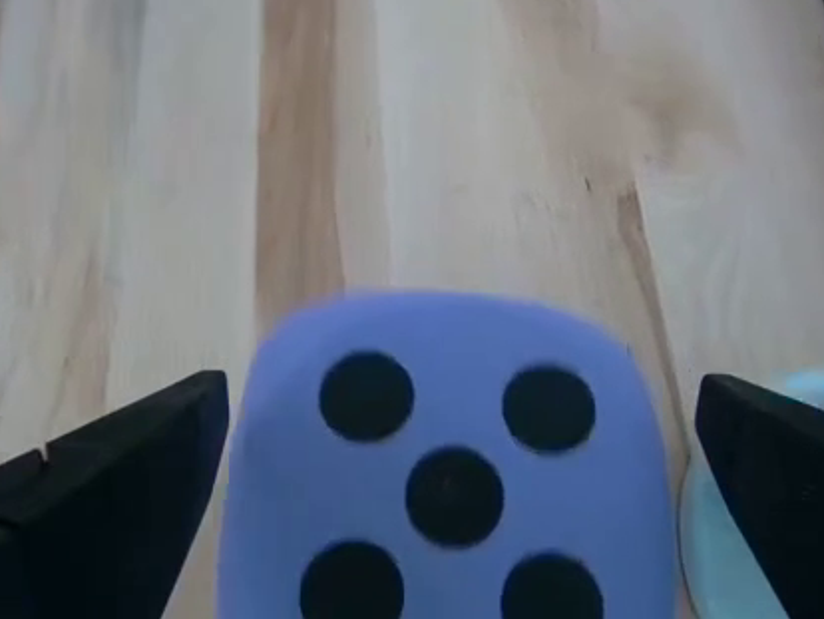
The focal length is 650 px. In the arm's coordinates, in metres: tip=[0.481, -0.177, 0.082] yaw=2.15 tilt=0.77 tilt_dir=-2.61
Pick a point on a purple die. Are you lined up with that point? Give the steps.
Purple die: at (450, 514)
Spot straight below the gripper: (462, 407)
Error right in the image ~ -0.003 m
Error up in the image ~ -0.019 m
Image right, in the arm's axes = (cos(yaw), sin(yaw)) = (cos(2.15), sin(2.15)) = (-0.547, 0.837)
Image up, in the arm's axes = (-sin(yaw), cos(yaw)) = (-0.837, -0.547)
Move = error right * image right + error up * image up = -0.003 * (-0.547, 0.837) + (-0.019) * (-0.837, -0.547) = (0.018, 0.008) m
New position = tip + move = (0.481, -0.177) + (0.018, 0.008) = (0.499, -0.169) m
Distance to move = sqrt(0.018**2 + 0.008**2) = 0.01970 m
Lined up (within 0.02 m)? 0.01970 < 0.02, so yes
